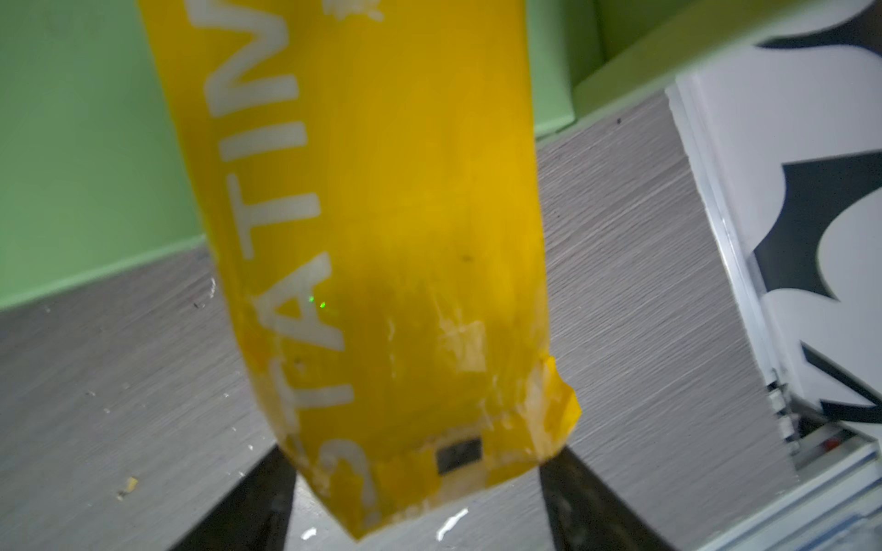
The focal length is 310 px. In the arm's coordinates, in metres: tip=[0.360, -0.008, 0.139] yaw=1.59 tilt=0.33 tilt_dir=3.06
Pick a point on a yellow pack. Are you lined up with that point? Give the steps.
Yellow pack: at (353, 117)
Where the gripper would land: (413, 325)
Gap right in the picture ≈ -0.011 m
Gap up in the picture ≈ 0.081 m
Picture right, in the arm's axes = (cos(yaw), sin(yaw)) = (cos(1.59), sin(1.59)) = (-0.019, 1.000)
Picture up, in the arm's axes = (-sin(yaw), cos(yaw)) = (-1.000, -0.019)
Move = gap right × picture right + gap up × picture up = -0.011 × (-0.019, 1.000) + 0.081 × (-1.000, -0.019) = (-0.081, -0.013) m
Goal = tip + move = (0.360, -0.008) + (-0.081, -0.013) = (0.279, -0.021) m
Length of the move = √((-0.081)² + (-0.013)²) = 0.082 m
Lined up (within 0.02 m)? 0.082 ≥ 0.02, so no
